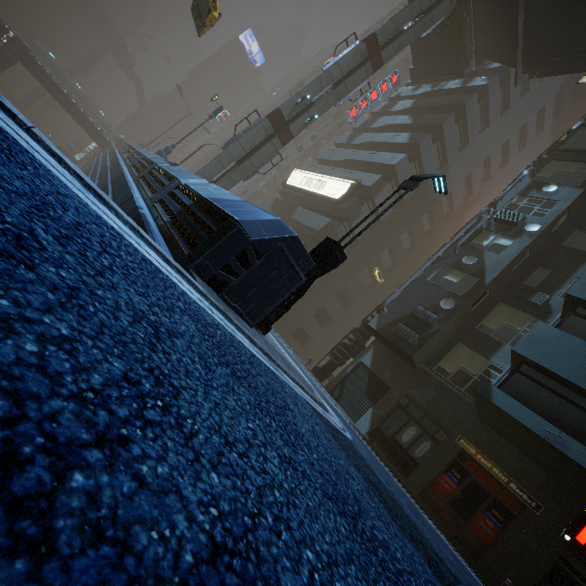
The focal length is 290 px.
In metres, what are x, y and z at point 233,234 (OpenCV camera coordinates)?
(-1.07, -1.05, 5.31)

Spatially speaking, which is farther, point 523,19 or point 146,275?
point 523,19

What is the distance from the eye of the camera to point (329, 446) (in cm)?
355

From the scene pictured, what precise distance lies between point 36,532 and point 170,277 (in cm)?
278

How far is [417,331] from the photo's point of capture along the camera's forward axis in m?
14.1

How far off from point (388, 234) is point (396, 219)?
1.59 m

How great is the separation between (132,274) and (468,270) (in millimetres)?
16334

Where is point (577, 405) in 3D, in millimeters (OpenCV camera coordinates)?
(8566, 3380, 8828)

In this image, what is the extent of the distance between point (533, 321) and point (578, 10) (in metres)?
19.5

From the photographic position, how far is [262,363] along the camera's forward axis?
3.97 meters

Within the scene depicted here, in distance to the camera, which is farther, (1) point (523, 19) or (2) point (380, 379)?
(1) point (523, 19)

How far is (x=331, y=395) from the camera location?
1583 centimetres

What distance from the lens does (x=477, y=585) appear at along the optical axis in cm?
623

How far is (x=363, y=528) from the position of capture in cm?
213

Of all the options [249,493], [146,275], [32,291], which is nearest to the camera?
[32,291]

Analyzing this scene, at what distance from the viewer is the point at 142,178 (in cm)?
1400

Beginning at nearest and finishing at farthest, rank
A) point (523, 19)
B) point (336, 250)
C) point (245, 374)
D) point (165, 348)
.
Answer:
point (165, 348)
point (245, 374)
point (336, 250)
point (523, 19)

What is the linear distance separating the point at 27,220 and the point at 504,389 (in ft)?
41.4

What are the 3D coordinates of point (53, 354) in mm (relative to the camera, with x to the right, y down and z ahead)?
(-670, 173, 820)

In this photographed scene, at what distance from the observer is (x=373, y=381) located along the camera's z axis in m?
15.2

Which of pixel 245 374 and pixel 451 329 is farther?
pixel 451 329

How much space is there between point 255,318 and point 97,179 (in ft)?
64.1

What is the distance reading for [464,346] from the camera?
14.2 metres
